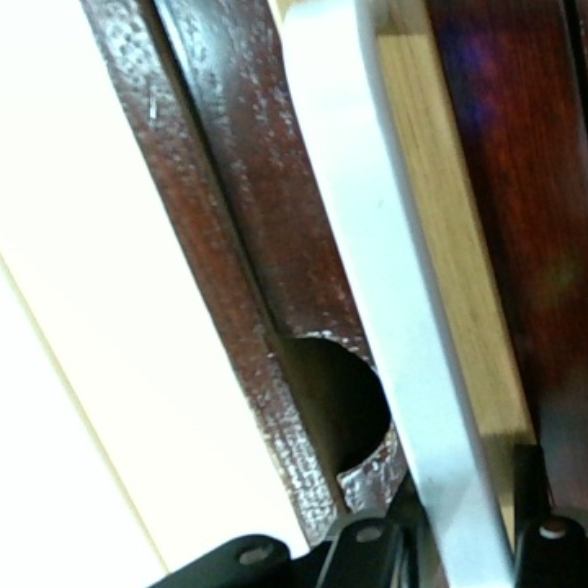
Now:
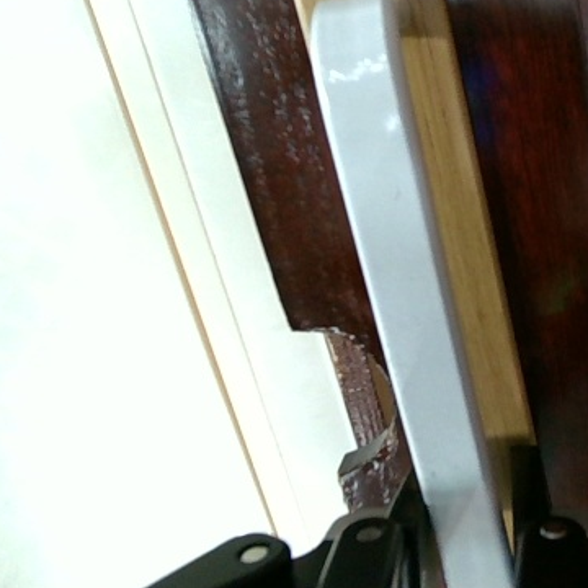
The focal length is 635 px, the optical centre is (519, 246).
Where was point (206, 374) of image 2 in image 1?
[109, 498]
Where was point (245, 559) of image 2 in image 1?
on the gripper
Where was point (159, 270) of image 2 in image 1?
[26, 370]
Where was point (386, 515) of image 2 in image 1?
on the gripper
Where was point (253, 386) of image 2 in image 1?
[175, 509]
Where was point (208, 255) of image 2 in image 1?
[92, 348]
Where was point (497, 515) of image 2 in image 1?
moved
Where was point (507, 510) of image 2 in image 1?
moved
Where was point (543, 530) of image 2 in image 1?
on the gripper
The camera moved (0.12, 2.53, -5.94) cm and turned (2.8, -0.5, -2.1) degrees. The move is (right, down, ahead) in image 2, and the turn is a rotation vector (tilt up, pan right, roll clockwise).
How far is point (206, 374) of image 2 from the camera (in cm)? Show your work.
Same point in image 1: (109, 498)
Lens distortion: small
Without the rotation = (109, 498) rotated by (-2.8, 0.5, 2.1) degrees = (99, 518)
Shift in y = 518 − 374 = 144 px
Pixels from centre = 518 − 246 = 272 px
Depth = (focal length × move down − pixels from centre × move ahead) / shift = (635 × 2.53 − 272 × (-5.94)) / 144 = (1606.55 − (-1615.68)) / 144 = 3222.23 / 144 = 22.4 cm
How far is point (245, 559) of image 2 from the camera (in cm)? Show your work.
Same point in image 1: it moves with the camera, so can't triangulate
Depth by eye ≈ 10.6 cm
